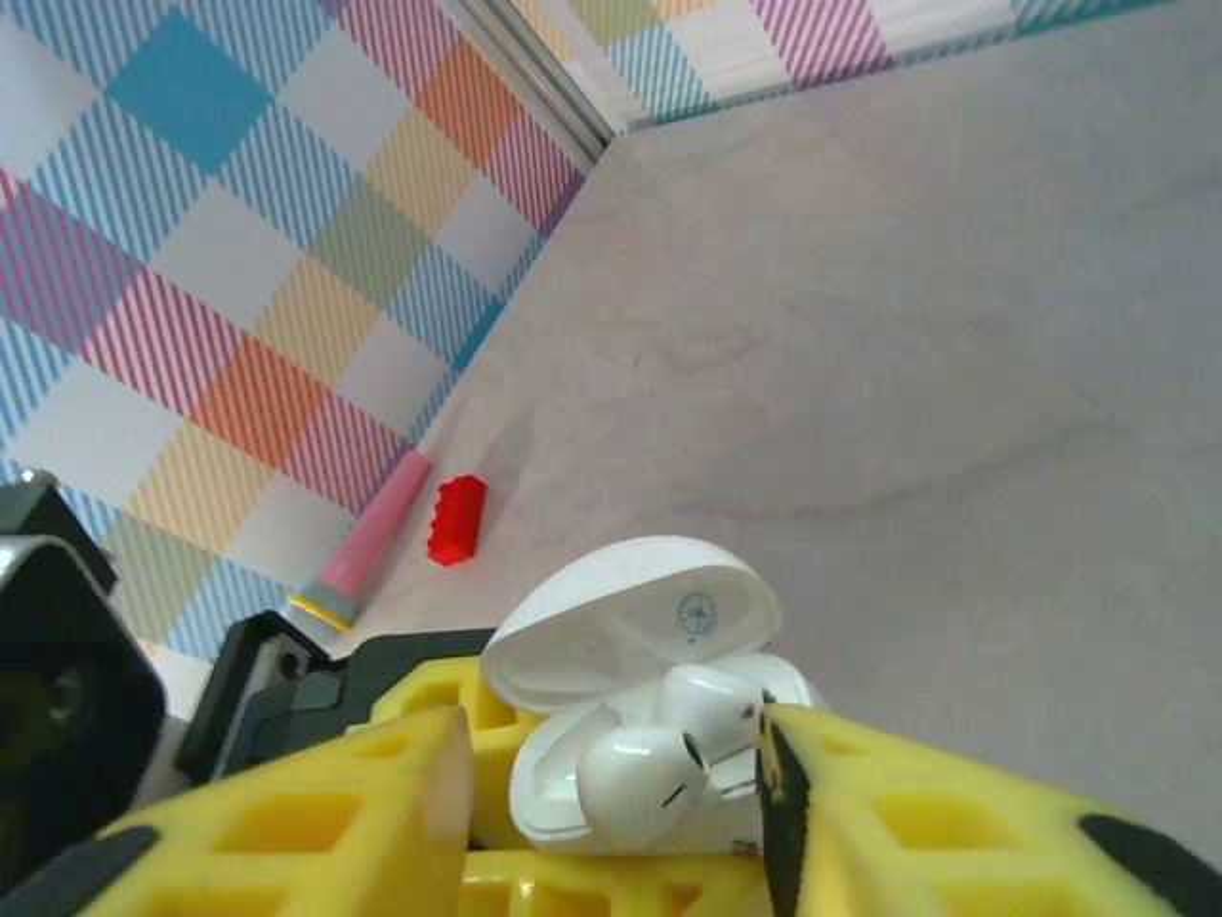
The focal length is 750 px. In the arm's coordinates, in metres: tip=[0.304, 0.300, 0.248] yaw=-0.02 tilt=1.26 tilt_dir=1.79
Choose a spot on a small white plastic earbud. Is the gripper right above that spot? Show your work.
Small white plastic earbud: pixel (642, 778)
Where the gripper would land: (639, 757)
Error right in the picture ≈ 0.000 m
Error up in the picture ≈ -0.002 m
Picture right, in the arm's axes = (cos(yaw), sin(yaw)) = (cos(-0.02), sin(-0.02)) = (1.000, -0.020)
Picture up, in the arm's axes = (-sin(yaw), cos(yaw)) = (0.020, 1.000)
Move = error right × picture right + error up × picture up = 0.000 × (1.000, -0.020) + (-0.002) × (0.020, 1.000) = (0.000, -0.002) m
Target = tip + move = (0.304, 0.300) + (0.000, -0.002) = (0.304, 0.298) m
Length of the move = √(0.000² + (-0.002)²) = 0.002 m
Lined up (within 0.02 m)? 0.002 < 0.02, so yes
